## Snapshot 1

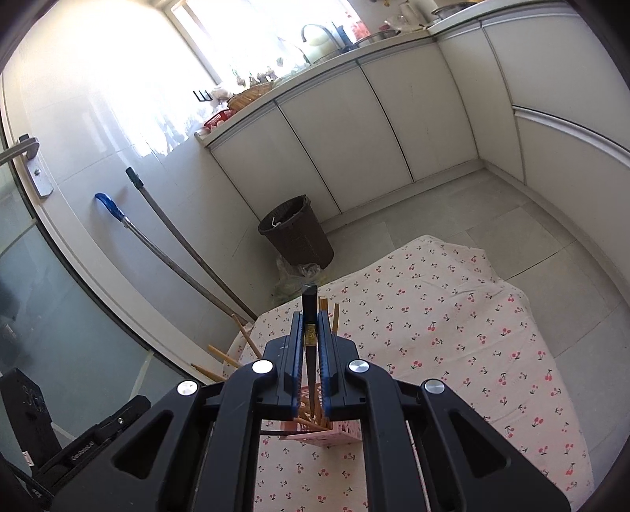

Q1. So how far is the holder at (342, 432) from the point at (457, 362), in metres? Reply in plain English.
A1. About 0.189 m.

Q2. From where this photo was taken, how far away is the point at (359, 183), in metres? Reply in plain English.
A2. 1.102 m from the camera.

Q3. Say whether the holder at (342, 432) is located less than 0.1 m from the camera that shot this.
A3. No.

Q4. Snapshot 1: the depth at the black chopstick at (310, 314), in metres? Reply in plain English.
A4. It's about 0.120 m away.

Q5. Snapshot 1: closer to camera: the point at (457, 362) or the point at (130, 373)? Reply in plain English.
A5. The point at (457, 362) is the nearer one.

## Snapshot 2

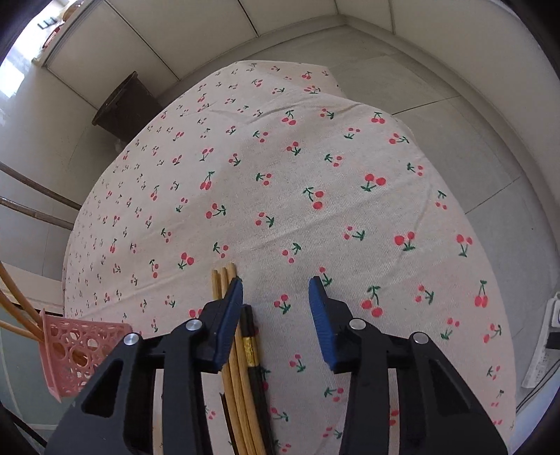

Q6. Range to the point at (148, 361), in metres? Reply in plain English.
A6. 0.061 m, roughly.

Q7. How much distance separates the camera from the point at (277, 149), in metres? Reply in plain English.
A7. It's about 0.160 m away.

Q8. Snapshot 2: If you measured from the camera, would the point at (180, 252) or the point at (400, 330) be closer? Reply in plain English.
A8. the point at (400, 330)

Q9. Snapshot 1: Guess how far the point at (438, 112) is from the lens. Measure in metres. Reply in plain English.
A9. I'd say 0.837 m.

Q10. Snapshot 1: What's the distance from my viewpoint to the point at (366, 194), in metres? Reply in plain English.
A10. Approximately 1.135 m.

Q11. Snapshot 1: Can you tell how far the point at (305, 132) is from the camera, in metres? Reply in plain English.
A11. The camera is 0.966 m from the point at (305, 132).

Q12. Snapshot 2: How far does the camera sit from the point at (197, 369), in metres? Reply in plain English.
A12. 0.060 m.

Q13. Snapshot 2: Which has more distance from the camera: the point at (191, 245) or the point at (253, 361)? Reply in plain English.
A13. The more distant is the point at (191, 245).

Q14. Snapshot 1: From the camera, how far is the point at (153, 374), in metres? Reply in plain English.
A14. It's 0.372 m away.

